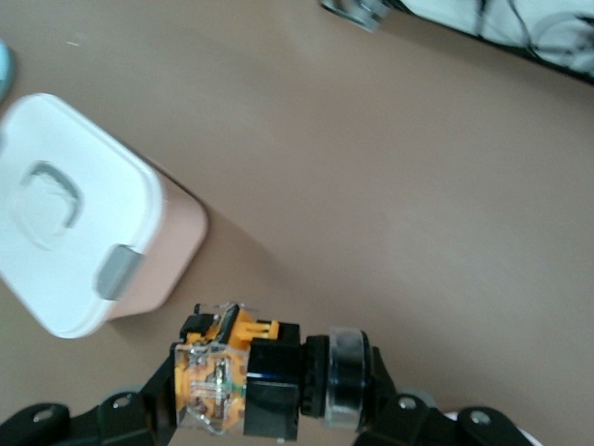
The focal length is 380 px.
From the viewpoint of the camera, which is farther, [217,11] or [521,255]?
[217,11]

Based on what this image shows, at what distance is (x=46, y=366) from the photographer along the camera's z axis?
652 mm

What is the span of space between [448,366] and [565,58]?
377 mm

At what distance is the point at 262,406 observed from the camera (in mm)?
122

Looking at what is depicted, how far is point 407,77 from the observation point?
1.671 ft

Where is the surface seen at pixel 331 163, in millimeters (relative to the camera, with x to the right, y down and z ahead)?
(49, -84, 528)

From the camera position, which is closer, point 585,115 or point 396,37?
point 585,115

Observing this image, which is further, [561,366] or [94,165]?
[94,165]

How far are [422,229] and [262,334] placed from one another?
0.38 m

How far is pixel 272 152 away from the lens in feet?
1.85

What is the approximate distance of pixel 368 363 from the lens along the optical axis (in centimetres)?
12.7

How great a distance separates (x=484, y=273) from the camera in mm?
436

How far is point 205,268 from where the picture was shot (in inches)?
22.48

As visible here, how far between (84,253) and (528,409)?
0.54 meters

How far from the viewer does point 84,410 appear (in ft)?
1.99

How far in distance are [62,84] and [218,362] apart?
0.85m

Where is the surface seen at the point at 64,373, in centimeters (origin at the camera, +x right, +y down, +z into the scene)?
(-39.4, 25.5, 63.4)

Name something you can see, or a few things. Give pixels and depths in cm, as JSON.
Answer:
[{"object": "orange switch", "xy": [241, 383], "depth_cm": 12.1}]
